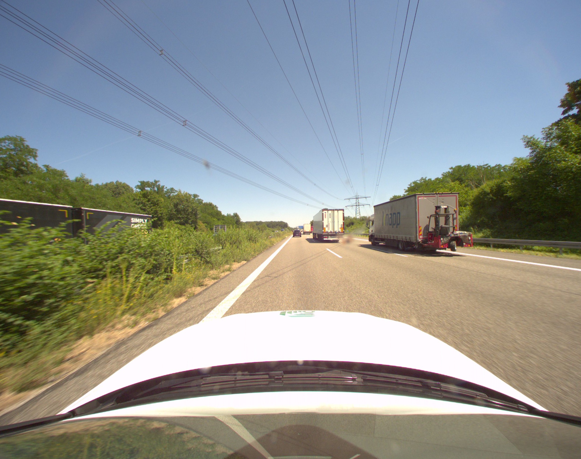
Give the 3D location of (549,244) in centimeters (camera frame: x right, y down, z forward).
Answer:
(1372, 86, 1172)

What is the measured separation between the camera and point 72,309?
126 inches

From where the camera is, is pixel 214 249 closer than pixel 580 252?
Yes

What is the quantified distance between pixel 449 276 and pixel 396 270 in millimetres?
1588

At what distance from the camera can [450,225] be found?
10.8 metres

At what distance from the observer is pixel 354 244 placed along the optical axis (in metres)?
21.5

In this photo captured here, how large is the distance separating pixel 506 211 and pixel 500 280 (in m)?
21.6

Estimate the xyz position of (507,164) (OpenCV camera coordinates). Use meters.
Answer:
(19.35, -5.76, 19.80)

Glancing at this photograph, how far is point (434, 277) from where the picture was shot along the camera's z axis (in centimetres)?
676

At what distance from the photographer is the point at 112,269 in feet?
14.3

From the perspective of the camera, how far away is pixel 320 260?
10.8 m

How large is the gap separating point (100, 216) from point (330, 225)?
21.2 m

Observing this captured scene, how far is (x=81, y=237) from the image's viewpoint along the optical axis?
172 inches

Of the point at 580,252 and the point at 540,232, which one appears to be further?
the point at 540,232

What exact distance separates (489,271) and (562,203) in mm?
14022

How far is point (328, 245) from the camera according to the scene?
68.0 ft

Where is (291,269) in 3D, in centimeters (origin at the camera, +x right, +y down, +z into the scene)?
(-14, 158, 844)

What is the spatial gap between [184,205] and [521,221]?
59.3m

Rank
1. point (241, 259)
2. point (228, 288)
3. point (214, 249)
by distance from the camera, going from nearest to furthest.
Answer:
point (228, 288) < point (214, 249) < point (241, 259)

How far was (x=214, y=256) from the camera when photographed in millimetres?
8914

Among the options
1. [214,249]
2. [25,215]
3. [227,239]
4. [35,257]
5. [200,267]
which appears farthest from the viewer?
[25,215]

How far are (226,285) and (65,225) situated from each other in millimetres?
3616

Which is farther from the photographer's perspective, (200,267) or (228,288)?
(200,267)
